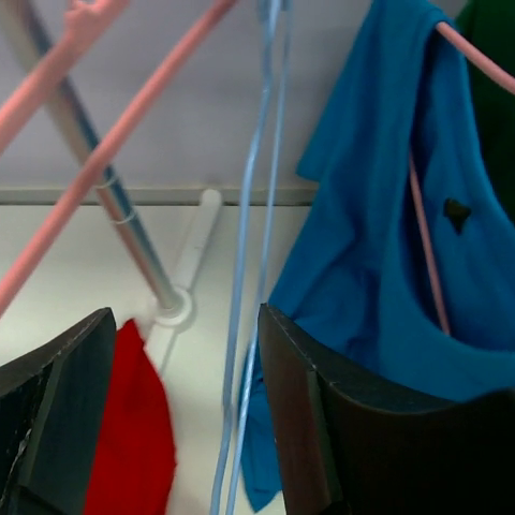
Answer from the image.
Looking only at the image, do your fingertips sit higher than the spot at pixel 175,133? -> no
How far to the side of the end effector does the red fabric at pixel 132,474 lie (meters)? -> left by 0.070 m
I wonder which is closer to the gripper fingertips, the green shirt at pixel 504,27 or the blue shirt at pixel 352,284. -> the green shirt
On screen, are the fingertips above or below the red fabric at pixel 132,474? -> above
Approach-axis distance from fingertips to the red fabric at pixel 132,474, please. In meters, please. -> 0.038 m
